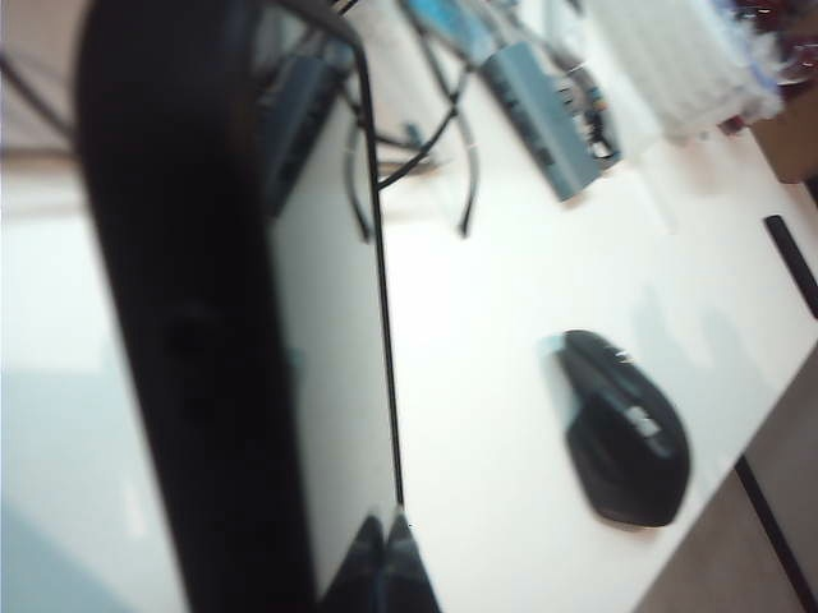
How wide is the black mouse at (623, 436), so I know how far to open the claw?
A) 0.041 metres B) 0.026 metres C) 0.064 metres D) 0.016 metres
C)

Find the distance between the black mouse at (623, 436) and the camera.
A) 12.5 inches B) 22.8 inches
A)

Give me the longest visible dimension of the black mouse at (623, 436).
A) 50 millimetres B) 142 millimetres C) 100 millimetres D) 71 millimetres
C)

